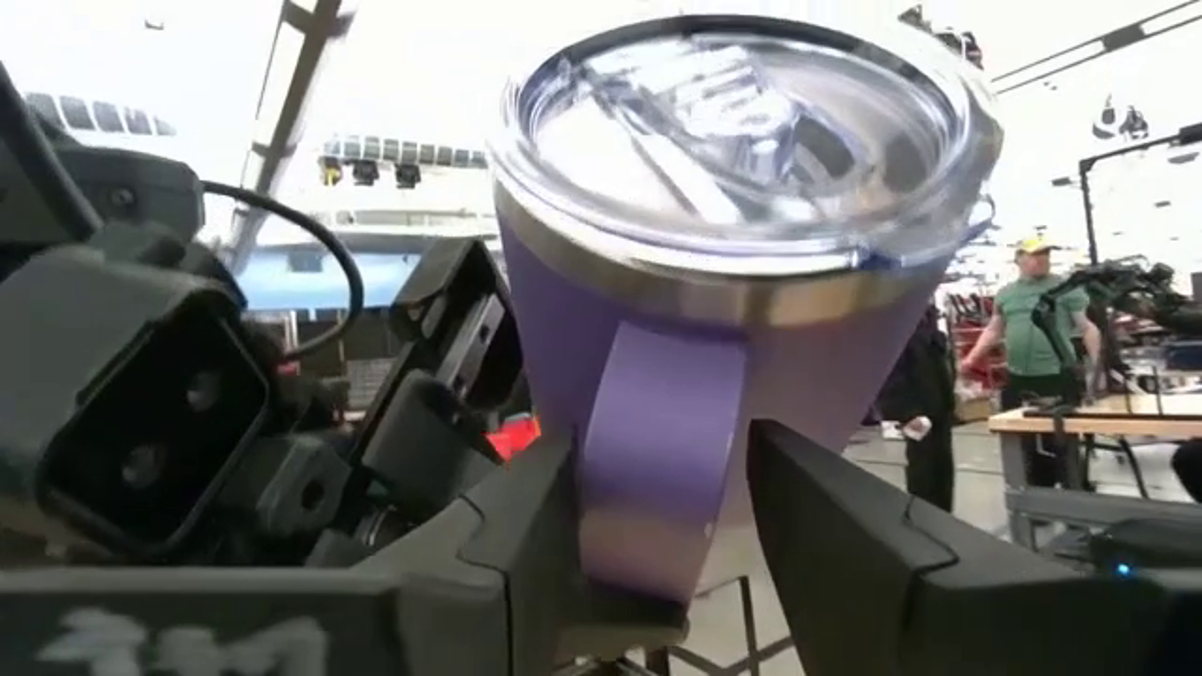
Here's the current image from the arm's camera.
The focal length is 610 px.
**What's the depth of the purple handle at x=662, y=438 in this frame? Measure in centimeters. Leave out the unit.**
8.8

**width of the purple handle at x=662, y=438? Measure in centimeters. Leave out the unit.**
2.1

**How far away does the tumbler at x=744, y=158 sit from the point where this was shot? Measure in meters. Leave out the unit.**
0.103

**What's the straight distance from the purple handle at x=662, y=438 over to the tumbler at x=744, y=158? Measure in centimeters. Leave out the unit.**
5.0

